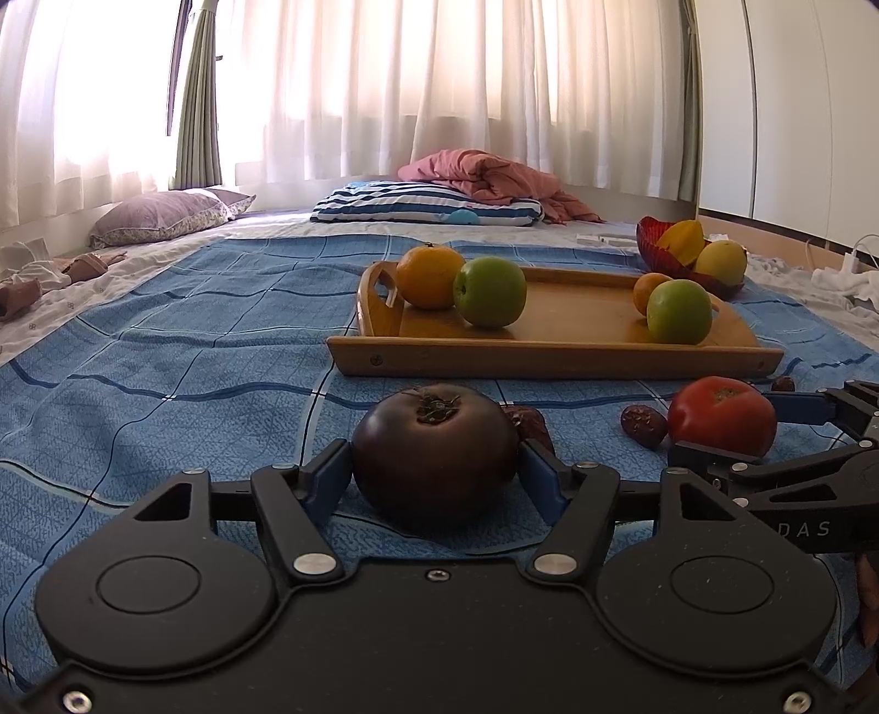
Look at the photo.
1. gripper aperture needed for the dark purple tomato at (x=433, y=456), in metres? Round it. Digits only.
0.06
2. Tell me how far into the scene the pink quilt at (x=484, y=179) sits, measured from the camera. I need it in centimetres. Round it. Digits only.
117
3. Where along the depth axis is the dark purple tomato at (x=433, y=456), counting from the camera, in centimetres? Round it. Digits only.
13
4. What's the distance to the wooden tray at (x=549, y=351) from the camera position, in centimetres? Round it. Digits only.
26
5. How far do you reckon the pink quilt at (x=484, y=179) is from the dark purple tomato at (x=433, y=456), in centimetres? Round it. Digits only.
119
